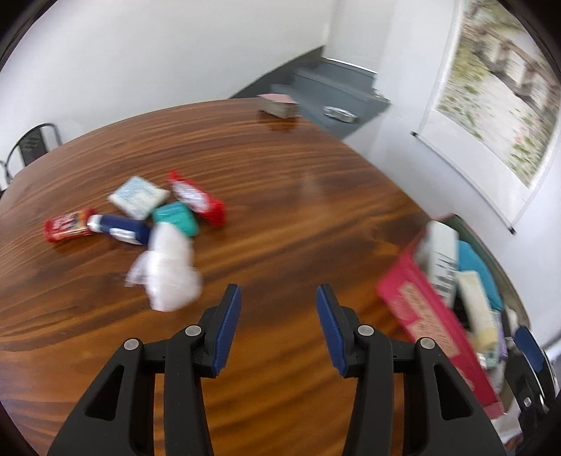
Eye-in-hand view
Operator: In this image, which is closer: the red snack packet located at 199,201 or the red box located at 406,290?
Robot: red box
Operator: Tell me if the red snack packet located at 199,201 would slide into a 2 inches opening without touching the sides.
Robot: Yes.
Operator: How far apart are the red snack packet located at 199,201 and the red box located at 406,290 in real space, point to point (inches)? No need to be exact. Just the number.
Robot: 9
